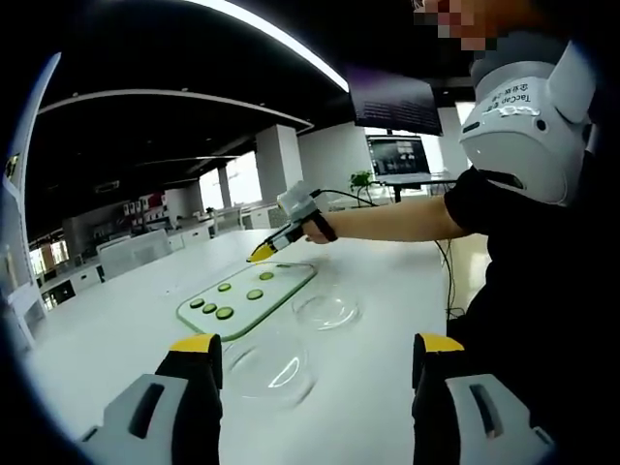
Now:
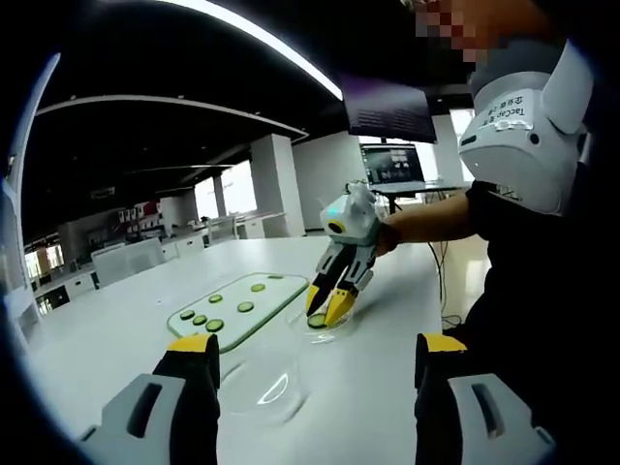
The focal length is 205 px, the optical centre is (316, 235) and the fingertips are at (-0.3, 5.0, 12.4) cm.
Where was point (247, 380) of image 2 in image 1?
[257, 365]
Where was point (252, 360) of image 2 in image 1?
[262, 346]
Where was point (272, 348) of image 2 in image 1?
[282, 333]
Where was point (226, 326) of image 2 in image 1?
[236, 314]
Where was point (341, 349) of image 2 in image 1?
[347, 336]
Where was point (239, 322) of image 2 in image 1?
[249, 309]
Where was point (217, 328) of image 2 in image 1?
[227, 316]
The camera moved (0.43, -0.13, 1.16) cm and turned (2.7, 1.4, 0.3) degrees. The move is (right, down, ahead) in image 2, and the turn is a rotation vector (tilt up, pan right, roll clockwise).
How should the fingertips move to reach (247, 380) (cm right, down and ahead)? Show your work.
In image 1: (257, 365)
Lens distortion: too large to triangulate
Depth ≈ 18.0 cm
Right of the camera ≈ -7.9 cm
Down from the camera ≈ 16.5 cm
From the fingertips = (right, down, depth) - fingertips = (-7.9, 16.5, 18.0) - (-0.3, 5.0, 12.4) = (-7.6, 11.5, 5.6) cm
If I closed now, would that point be between the fingertips? no
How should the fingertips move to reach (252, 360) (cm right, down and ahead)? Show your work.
In image 1: (262, 346)
Lens distortion: too large to triangulate
Depth ≈ 21.5 cm
Right of the camera ≈ -8.1 cm
Down from the camera ≈ 15.8 cm
From the fingertips = (right, down, depth) - fingertips = (-8.1, 15.8, 21.5) - (-0.3, 5.0, 12.4) = (-7.8, 10.8, 9.1) cm
If I closed now, would that point be between the fingertips? no
